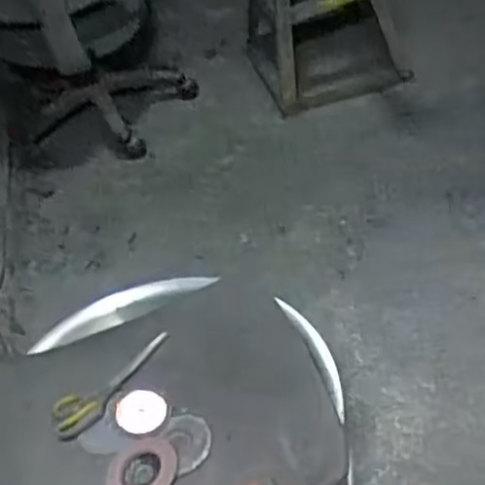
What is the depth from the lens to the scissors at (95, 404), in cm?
96.8
